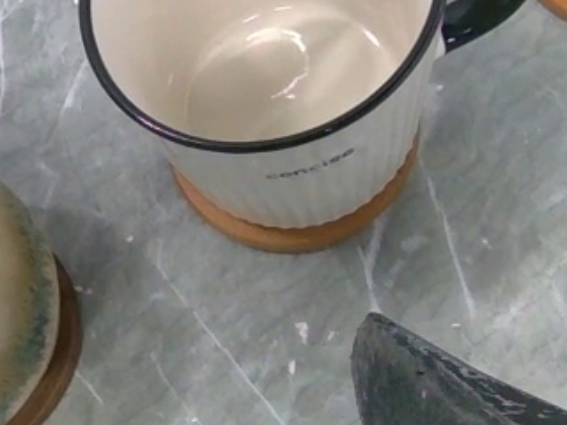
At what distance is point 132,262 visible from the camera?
27.9cm

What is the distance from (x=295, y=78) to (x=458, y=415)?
16.4 centimetres

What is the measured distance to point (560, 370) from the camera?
257 mm

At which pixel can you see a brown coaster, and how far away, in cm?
[289, 227], 25.4 cm

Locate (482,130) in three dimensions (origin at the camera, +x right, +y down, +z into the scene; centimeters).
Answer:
(6.7, -2.8, 27.9)

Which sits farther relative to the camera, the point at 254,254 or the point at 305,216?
the point at 254,254

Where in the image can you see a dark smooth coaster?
(57, 355)

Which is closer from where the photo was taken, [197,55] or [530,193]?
[197,55]

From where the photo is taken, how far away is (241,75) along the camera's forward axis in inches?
9.89

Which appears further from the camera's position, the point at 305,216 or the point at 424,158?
the point at 424,158

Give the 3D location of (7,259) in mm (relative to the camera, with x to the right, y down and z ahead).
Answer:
(-78, 13, 208)

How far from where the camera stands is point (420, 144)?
0.918ft

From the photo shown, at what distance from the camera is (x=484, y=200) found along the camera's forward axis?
27.3cm

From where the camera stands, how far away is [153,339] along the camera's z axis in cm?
27.1

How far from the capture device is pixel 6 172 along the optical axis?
0.29 meters

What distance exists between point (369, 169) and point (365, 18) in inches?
1.86

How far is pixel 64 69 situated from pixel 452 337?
17.9 cm

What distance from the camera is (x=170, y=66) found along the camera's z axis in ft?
0.76
